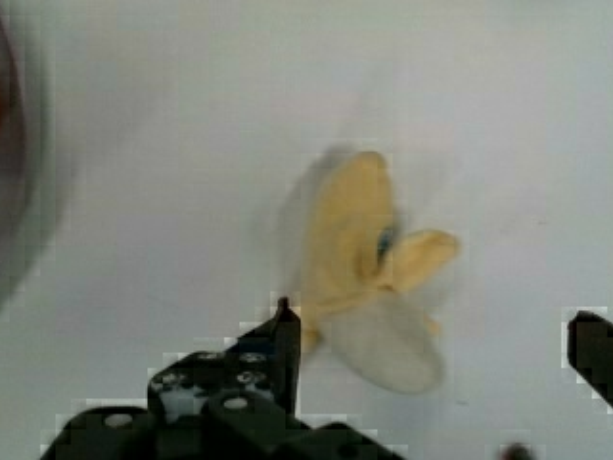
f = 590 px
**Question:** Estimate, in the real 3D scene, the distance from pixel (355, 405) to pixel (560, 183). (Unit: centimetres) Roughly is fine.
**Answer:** About 14 centimetres.

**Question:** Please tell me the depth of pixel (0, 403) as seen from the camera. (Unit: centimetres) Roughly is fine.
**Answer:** About 29 centimetres.

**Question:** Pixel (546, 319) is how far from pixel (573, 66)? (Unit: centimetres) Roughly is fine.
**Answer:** About 12 centimetres.

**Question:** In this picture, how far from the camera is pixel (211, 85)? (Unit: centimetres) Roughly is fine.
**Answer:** About 29 centimetres.

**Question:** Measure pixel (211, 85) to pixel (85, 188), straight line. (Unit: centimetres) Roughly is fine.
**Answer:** About 8 centimetres.

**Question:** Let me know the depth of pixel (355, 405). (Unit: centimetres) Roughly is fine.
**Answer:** About 27 centimetres.

